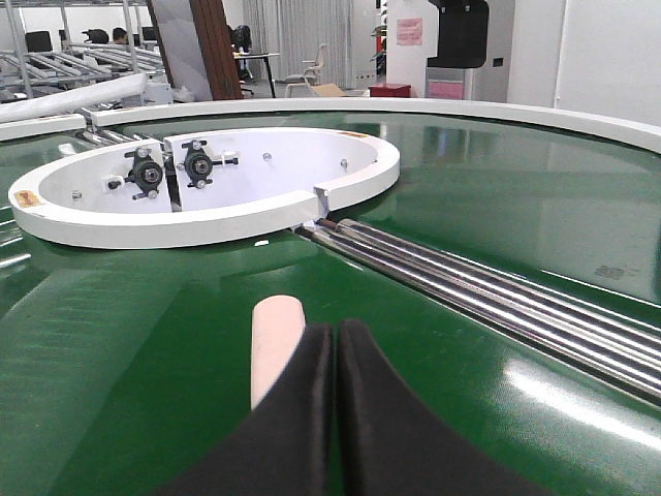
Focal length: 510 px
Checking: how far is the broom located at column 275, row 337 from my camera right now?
13.9 inches
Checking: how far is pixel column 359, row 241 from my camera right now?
25.6 inches
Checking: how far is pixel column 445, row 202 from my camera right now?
30.8 inches
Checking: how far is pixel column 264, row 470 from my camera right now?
2.5 inches
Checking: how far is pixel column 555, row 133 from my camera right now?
47.9 inches
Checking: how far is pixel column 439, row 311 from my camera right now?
19.0 inches
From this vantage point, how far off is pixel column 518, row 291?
20.2 inches
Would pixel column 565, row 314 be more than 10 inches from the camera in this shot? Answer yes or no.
yes
